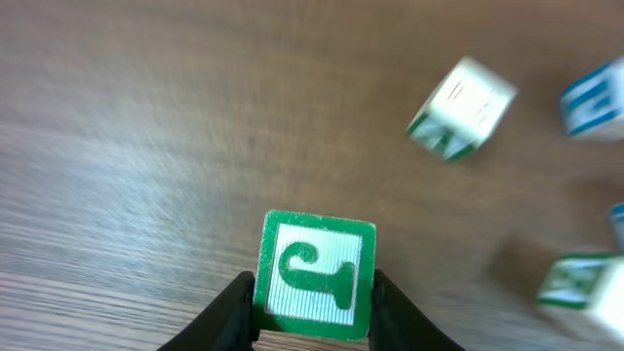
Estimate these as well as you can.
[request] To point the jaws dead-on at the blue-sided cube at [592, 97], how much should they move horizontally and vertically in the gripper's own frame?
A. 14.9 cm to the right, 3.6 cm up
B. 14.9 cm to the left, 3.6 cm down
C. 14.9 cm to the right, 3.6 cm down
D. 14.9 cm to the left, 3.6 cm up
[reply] A. 14.9 cm to the right, 3.6 cm up
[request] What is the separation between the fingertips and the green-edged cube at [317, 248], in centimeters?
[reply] 1.4 cm
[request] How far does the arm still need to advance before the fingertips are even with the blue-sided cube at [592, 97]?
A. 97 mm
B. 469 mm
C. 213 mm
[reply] A. 97 mm
